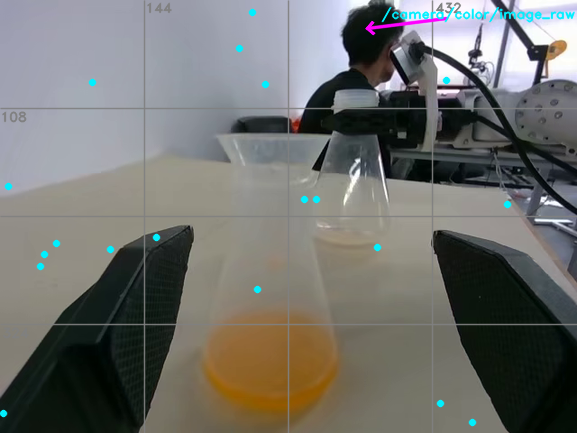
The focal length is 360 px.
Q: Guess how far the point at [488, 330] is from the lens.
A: 2.9 inches.
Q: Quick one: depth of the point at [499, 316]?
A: 2.7 inches.
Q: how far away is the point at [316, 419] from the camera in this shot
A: 8.1 inches.
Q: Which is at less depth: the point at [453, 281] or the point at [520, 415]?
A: The point at [520, 415].
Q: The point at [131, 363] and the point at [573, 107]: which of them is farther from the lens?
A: The point at [573, 107].
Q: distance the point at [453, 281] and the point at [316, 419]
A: 6.1 inches.
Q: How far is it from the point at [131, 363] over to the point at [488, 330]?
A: 2.8 inches.
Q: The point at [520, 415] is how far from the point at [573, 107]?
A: 13.6 inches.
